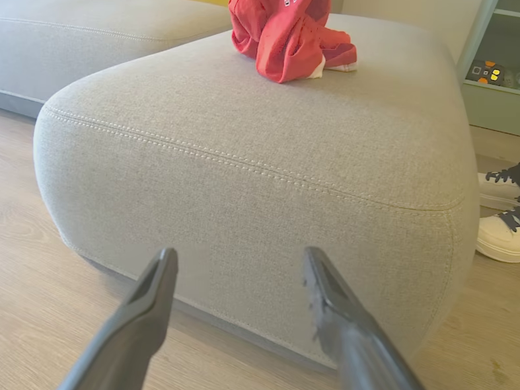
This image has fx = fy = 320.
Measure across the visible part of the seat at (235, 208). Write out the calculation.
True size: about 55.3 cm
Edges: (61, 237), (476, 169)
Size in pixels = sqrt((476 - 61)^2 + (237 - 169)^2) = 421 px
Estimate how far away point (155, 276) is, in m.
0.091
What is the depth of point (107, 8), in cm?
84.9
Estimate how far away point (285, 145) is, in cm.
31.0
